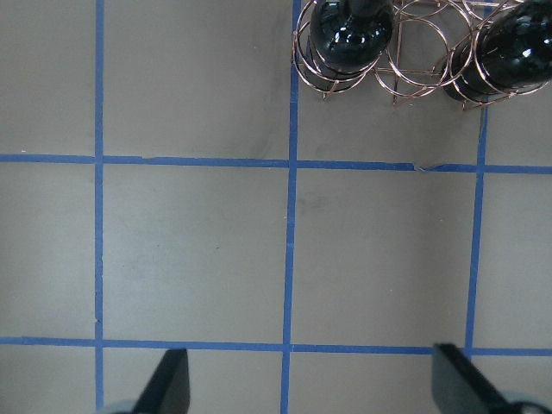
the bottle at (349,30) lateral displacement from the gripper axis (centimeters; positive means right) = 4.4
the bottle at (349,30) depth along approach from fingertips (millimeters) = 172
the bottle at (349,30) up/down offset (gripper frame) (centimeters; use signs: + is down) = -18.3
